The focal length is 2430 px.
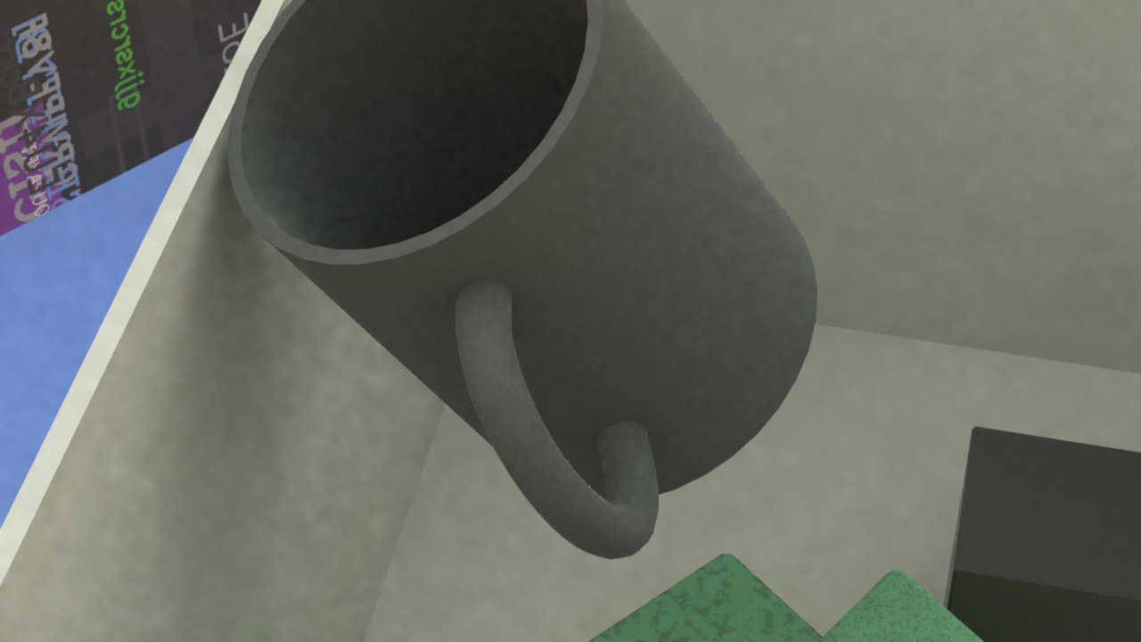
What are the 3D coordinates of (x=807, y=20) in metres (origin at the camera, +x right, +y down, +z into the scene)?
(0.062, -0.079, 0.642)

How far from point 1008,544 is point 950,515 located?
8.8cm

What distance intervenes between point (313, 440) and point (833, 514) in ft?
0.574

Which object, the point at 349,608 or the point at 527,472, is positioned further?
the point at 349,608

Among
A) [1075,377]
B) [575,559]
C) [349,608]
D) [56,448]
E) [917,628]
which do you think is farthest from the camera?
[1075,377]

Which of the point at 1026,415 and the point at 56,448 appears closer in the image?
the point at 56,448

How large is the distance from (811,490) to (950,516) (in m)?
0.039

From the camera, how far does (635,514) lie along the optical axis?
1.476 feet

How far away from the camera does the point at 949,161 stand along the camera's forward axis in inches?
26.21

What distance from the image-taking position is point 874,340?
2.352 ft

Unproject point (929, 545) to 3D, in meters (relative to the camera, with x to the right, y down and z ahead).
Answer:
(0.098, 0.061, 0.663)

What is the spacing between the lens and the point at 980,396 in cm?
70.1

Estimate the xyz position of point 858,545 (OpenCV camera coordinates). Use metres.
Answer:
(0.079, 0.061, 0.663)

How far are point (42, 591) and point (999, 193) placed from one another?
1.142 feet

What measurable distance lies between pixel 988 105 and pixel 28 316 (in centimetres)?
29.1

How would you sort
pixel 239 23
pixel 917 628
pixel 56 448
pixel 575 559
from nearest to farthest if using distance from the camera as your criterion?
1. pixel 56 448
2. pixel 917 628
3. pixel 575 559
4. pixel 239 23

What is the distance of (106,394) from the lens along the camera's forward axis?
41.6 centimetres

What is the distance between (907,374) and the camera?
0.707 m

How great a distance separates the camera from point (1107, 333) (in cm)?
69.8

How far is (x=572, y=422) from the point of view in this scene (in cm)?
47.0

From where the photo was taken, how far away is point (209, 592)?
1.622 feet

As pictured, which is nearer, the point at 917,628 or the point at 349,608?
the point at 917,628

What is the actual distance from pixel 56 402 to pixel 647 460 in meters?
0.288
